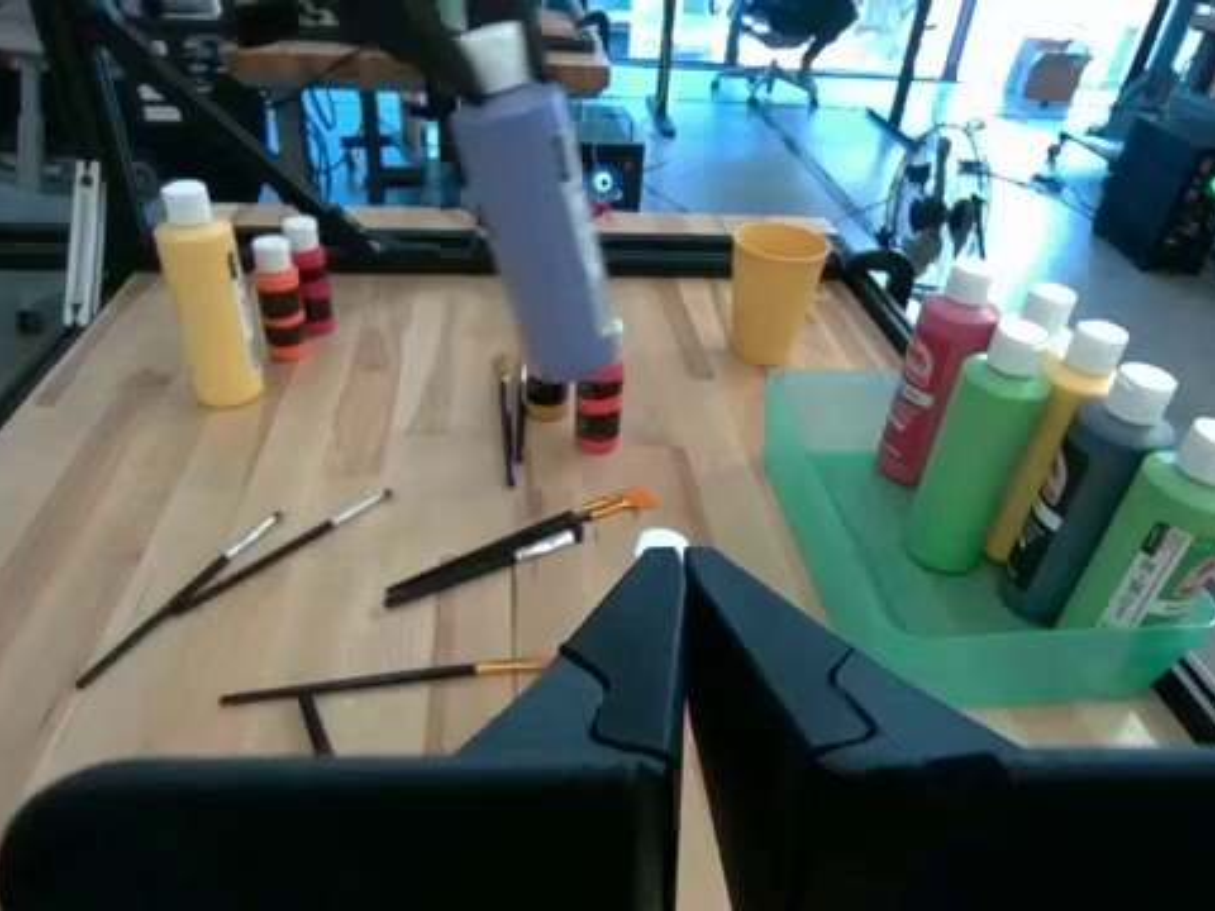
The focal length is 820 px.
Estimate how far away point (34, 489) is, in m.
0.53
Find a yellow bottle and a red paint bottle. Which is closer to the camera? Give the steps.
Yellow bottle: at (1082, 375), depth ≈ 44.7 cm
Red paint bottle: at (958, 320), depth ≈ 51.2 cm
Compare the depths: 44.7 < 51.2
Closer to the camera: yellow bottle
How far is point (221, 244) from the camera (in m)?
0.56
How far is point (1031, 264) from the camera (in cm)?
305.8
